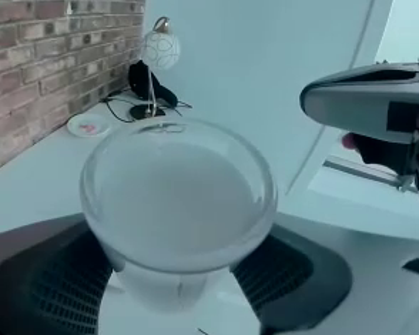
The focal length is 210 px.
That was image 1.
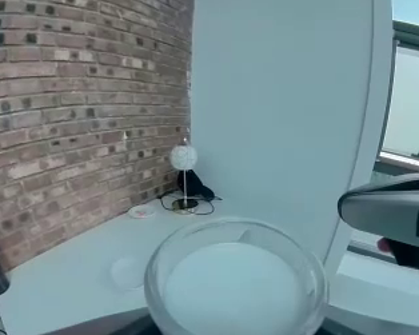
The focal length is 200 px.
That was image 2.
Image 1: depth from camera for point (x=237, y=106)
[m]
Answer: 1.054 m.
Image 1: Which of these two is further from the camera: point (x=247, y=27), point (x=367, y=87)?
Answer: Point (x=247, y=27).
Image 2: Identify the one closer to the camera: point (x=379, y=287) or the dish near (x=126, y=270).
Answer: The dish near (x=126, y=270).
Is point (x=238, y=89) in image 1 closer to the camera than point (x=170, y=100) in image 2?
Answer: Yes.
